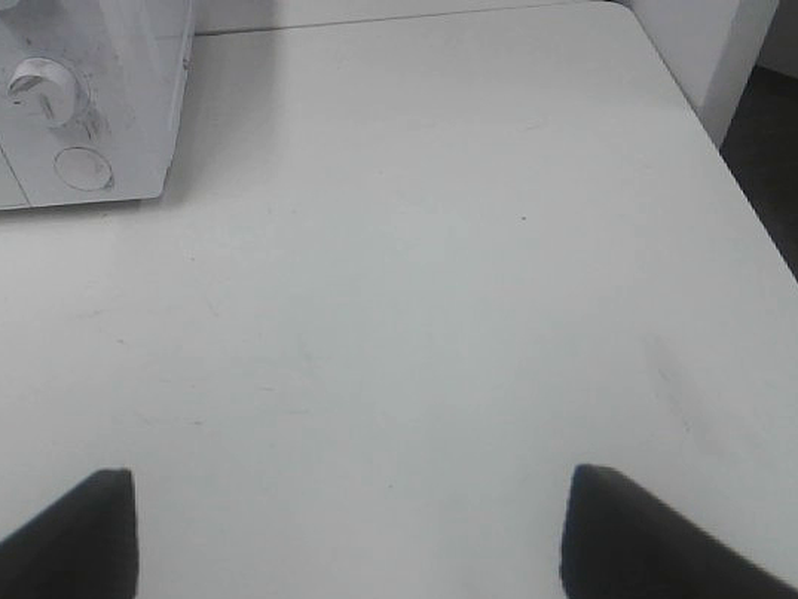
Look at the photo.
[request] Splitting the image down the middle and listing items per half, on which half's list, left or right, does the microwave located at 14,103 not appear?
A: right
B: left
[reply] A
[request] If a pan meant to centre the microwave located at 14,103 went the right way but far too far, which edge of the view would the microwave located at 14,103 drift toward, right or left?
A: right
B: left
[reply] A
